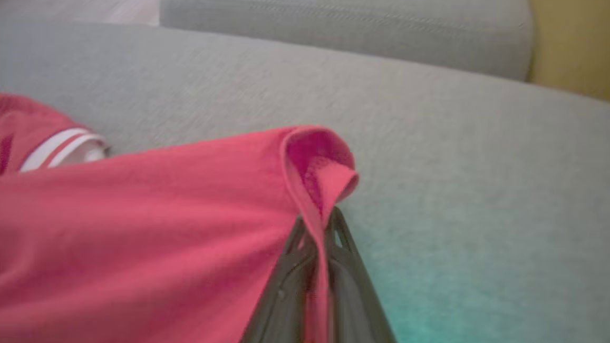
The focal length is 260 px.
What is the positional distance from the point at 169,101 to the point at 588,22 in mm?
451

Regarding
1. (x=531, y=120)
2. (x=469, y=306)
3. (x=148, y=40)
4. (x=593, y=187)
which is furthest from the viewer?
(x=148, y=40)

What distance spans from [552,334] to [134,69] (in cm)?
30.9

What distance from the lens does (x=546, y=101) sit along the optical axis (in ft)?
0.583

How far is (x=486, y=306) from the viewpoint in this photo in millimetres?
98

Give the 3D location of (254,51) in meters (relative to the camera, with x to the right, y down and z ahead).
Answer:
(-0.043, -0.101, 0.232)

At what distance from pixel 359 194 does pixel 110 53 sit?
0.260m

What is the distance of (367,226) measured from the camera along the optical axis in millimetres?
122

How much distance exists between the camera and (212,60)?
22.5cm

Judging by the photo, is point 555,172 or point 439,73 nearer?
point 555,172

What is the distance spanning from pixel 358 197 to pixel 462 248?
5.3cm

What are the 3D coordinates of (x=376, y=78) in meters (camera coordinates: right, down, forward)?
(0.053, -0.069, 0.198)

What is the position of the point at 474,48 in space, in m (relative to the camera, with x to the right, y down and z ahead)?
(0.212, -0.154, 0.324)

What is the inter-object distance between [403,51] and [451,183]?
26.7 centimetres

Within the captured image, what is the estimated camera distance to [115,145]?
0.165m

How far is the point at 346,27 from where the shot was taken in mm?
349

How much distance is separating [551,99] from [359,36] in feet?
0.772

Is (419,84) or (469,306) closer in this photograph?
(469,306)

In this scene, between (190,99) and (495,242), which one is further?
(190,99)

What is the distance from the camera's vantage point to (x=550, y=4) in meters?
0.350

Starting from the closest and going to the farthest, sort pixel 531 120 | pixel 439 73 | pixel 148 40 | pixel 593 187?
1. pixel 593 187
2. pixel 531 120
3. pixel 439 73
4. pixel 148 40

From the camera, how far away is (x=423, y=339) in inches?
3.66

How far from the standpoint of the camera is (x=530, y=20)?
333 millimetres
